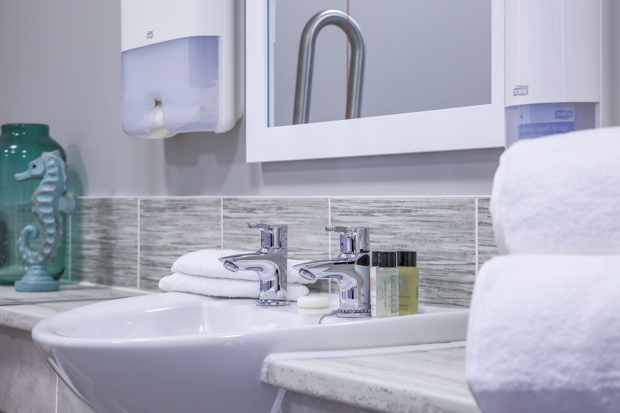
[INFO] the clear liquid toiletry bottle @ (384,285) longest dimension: 71 mm
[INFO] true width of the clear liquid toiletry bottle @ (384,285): 30 mm
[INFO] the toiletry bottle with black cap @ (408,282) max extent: 71 mm
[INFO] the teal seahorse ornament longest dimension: 217 mm
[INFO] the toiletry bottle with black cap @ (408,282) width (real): 23 mm
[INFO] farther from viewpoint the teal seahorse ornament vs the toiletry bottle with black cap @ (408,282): the teal seahorse ornament
